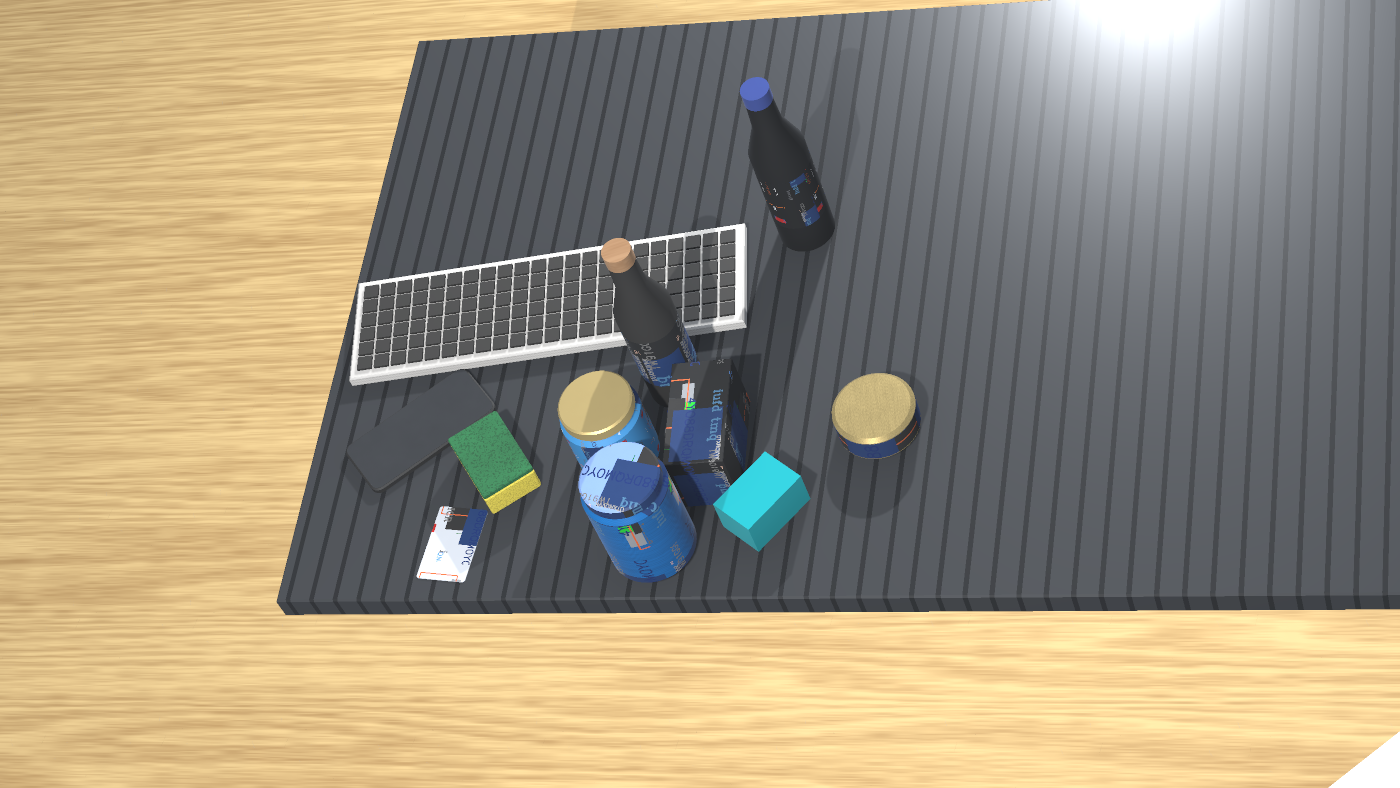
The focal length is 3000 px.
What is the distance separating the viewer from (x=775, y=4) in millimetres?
4431

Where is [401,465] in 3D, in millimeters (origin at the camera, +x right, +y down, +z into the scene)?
(-310, 74, 3114)

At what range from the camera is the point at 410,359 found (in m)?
3.18

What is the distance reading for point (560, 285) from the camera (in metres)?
3.19

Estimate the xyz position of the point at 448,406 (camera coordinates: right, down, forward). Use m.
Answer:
(-0.264, 0.013, 3.142)

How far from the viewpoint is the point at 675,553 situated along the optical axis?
9.616ft

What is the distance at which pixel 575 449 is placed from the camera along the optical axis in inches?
117.90

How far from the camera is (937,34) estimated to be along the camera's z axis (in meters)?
3.27

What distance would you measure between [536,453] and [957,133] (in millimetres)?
564

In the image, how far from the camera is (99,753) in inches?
156.65

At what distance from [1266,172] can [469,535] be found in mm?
891

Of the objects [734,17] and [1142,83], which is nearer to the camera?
[1142,83]

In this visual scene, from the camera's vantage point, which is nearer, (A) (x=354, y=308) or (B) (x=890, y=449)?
(B) (x=890, y=449)

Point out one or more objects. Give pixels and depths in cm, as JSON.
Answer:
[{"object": "bottle", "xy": [646, 320], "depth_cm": 295.8}, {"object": "phone", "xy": [419, 430], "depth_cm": 313.4}]

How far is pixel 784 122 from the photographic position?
3.02 meters

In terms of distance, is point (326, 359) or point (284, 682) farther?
point (326, 359)

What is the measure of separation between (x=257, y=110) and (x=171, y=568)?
819 mm

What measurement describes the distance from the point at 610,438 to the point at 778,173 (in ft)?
1.06
